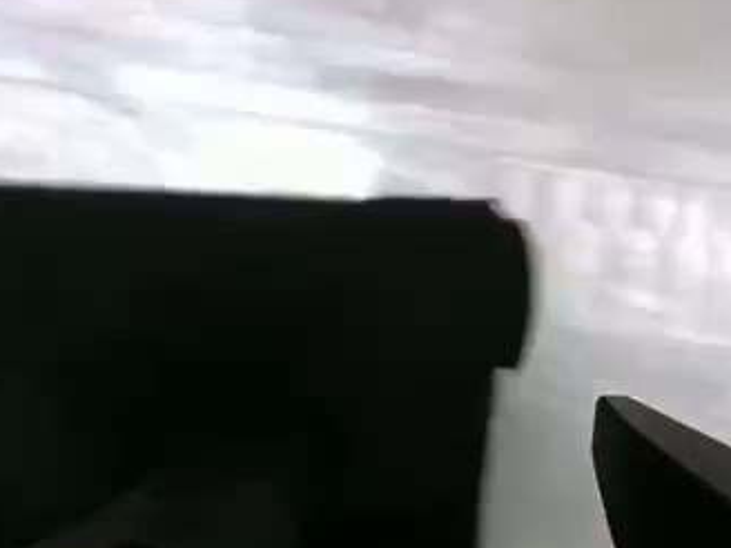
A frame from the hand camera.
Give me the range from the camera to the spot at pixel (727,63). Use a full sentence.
Relative to the camera, the spot at pixel (727,63) sits at a depth of 13.9 cm.

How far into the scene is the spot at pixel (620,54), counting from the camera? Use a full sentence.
The picture puts the spot at pixel (620,54) at a depth of 14.1 cm.

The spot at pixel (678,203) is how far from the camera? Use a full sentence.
The picture puts the spot at pixel (678,203) at a depth of 13.8 cm.

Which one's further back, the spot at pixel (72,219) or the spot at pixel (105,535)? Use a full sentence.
Between the spot at pixel (72,219) and the spot at pixel (105,535), the more distant from the lens is the spot at pixel (72,219).

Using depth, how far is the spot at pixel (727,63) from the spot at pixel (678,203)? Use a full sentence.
Taking depth into account, the spot at pixel (727,63) and the spot at pixel (678,203) are 2.9 cm apart.

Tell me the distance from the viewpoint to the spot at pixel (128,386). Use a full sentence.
The spot at pixel (128,386) has a depth from the camera of 13.4 cm.

